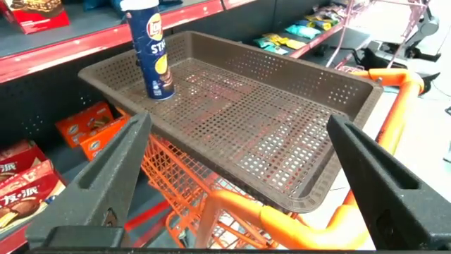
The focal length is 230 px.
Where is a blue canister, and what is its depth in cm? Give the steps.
Position in the image: (143, 16)
Opposite edges: (136, 51), (165, 45)
Size in pixels = √((165 − 136)² + (51 − 45)²) = 30 px
Real size ≈ 5.9 cm
Depth = focal length × real size / size in pixels = 230 × 5.9 / 30 = 45.2 cm
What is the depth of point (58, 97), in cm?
71.6
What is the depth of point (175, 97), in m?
0.56
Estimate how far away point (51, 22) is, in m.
0.51
